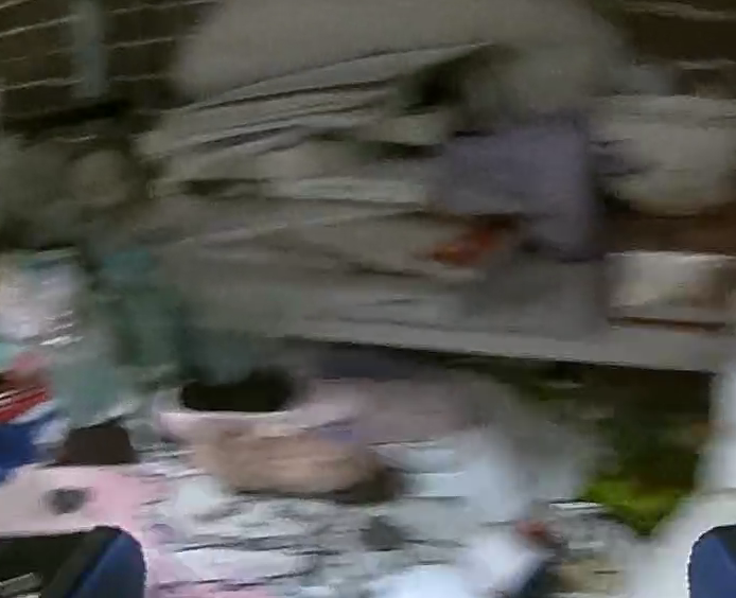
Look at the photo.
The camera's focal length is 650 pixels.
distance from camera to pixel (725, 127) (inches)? ~12.2 in
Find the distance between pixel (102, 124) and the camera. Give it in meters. ~0.659 m
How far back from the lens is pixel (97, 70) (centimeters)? ~76.3 cm
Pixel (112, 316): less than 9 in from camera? nope
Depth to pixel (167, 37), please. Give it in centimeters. ~78.3 cm
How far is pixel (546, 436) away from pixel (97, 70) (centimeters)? ~71.5 cm
